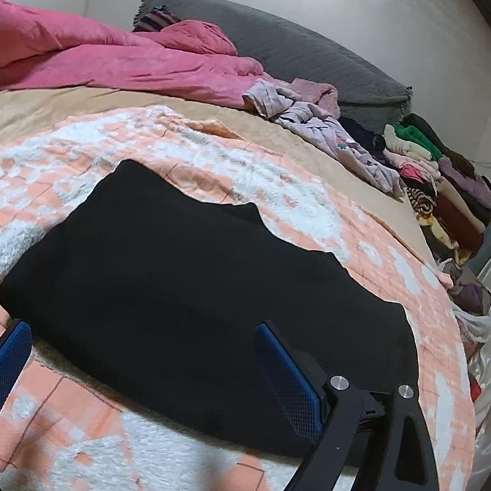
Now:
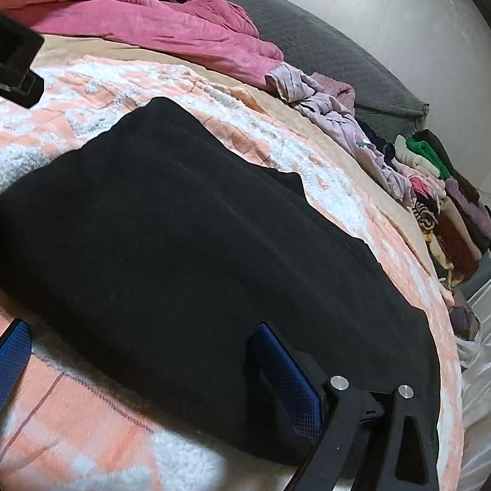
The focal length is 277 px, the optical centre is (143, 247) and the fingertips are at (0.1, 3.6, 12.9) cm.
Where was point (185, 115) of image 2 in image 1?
[148, 173]
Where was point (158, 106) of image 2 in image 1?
[123, 170]
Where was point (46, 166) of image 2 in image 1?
[43, 238]
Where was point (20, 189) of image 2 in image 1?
[28, 258]
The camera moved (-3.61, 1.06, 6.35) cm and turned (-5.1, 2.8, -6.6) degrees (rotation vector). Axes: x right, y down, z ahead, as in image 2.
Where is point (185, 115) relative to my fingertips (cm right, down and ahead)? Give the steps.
Same point in image 1: (148, 173)
Lens distortion: too large to triangulate
Estimated depth ≈ 22.4 cm
Right of the camera ≈ 3.8 cm
Down from the camera ≈ -11.7 cm
From the fingertips = (right, down, depth) − fingertips = (3.8, -11.7, 22.4) − (0.1, 3.6, 12.9) = (3.7, -15.3, 9.5) cm
If I closed now, would that point be between the fingertips? no
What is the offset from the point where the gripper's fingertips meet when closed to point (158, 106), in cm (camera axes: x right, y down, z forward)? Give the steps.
Same point in image 1: (123, 170)
Lens distortion: significant, but it mostly cancels in the depth
Corrected for the turn = (123, 170) rotated by (5.1, -2.8, 6.6) degrees = (119, 140)
Shift in x = 119 − 158 = -39 px
Pixels from centre = 119 − 143 = -24 px
Depth = (focal length × move right − pixels from centre × move ahead) / shift = (277 × (-3.61) − (-24) × 6.35) / (-39) = (-999.97 − (-152.4)) / (-39) = -847.57 / (-39) = 21.7 cm
Right of the camera ≈ 1.3 cm
Down from the camera ≈ -12.2 cm
From the fingertips = (right, down, depth) − fingertips = (1.3, -12.2, 21.7) − (0.1, 3.6, 12.9) = (1.2, -15.8, 8.8) cm
If I closed now, would that point be between the fingertips? no
